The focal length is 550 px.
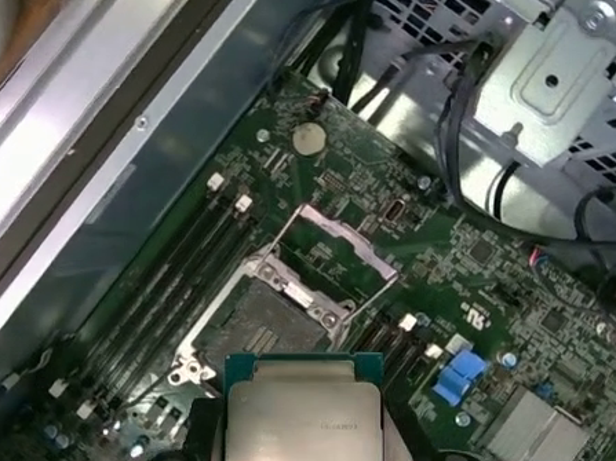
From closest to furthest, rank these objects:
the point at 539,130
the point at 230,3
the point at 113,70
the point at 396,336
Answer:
the point at 230,3 < the point at 539,130 < the point at 396,336 < the point at 113,70

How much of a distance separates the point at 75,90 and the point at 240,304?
0.178 meters

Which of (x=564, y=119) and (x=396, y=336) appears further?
(x=396, y=336)

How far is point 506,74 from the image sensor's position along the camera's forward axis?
0.830 ft

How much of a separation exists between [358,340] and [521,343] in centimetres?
9.7

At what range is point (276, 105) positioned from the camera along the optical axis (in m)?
0.329

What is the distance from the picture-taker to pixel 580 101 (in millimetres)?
255

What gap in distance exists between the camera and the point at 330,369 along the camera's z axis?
16.0 cm

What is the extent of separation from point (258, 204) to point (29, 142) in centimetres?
16.1

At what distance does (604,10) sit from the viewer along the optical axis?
0.255 metres

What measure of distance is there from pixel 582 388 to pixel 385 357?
0.390 feet

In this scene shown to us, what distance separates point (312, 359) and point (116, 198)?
116mm

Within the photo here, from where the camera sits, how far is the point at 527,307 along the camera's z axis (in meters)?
0.334

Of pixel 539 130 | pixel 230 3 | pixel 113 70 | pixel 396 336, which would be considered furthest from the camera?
pixel 113 70

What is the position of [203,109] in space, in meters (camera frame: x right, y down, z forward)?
(-0.048, -0.056, 0.248)

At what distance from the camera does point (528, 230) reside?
13.77 inches

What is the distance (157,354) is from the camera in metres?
0.320

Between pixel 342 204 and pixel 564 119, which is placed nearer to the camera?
pixel 564 119

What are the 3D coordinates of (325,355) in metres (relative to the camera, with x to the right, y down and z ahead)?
(0.005, 0.037, 0.166)

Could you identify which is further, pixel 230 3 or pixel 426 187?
pixel 426 187

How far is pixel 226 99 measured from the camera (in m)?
0.276

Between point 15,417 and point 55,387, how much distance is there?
0.041 metres

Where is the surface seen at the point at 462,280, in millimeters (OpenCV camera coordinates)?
(91, 29, 333)
